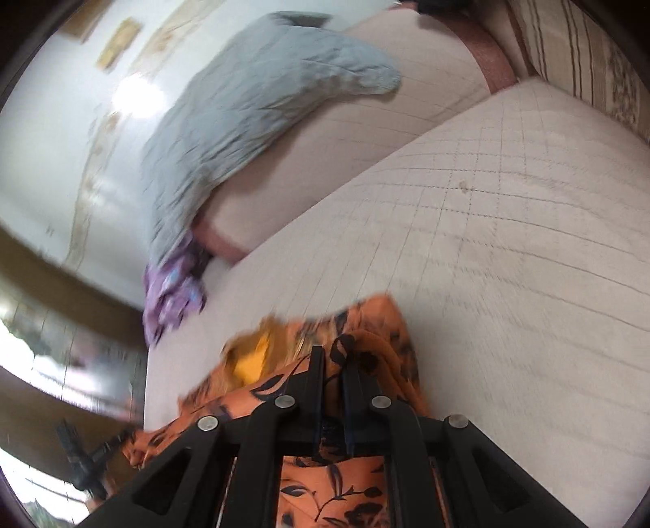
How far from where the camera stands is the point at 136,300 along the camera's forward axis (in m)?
1.036

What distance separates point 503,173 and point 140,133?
2.907ft

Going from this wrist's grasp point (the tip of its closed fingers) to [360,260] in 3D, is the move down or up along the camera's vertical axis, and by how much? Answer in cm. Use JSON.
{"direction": "up", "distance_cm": 6.9}

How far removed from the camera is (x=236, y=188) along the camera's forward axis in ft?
1.371

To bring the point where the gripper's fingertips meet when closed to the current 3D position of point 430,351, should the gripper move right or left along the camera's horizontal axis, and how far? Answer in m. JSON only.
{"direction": "right", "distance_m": 0.092}

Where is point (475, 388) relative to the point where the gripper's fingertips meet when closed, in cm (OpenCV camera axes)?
(12.3, 5.0, 4.3)

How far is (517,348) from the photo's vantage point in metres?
0.161

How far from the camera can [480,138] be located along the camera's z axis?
0.876ft

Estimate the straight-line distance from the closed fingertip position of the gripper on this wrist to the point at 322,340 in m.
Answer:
0.099

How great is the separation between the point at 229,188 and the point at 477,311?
44.1 cm

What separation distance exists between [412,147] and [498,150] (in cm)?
15.1

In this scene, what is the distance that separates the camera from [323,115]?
32.9 cm

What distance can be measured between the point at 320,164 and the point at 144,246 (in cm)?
42.4

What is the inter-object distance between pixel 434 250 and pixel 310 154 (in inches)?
10.53

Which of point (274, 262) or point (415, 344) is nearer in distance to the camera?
point (415, 344)

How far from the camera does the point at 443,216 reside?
0.856 ft

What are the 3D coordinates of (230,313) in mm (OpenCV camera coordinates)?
(-190, 52, 453)

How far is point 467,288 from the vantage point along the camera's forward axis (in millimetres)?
213

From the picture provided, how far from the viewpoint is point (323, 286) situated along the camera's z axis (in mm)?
330

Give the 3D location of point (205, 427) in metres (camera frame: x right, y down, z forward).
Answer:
(-0.037, 0.043, 0.060)

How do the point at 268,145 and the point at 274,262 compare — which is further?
the point at 274,262

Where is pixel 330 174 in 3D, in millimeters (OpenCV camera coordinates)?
(3, -196, 410)

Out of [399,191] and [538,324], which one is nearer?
[538,324]

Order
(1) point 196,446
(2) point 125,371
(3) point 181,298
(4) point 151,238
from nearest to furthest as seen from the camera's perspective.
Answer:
(1) point 196,446
(4) point 151,238
(3) point 181,298
(2) point 125,371

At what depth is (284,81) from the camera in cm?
25.5

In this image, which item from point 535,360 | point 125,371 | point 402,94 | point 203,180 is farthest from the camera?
point 125,371

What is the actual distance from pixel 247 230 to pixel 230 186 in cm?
10.5
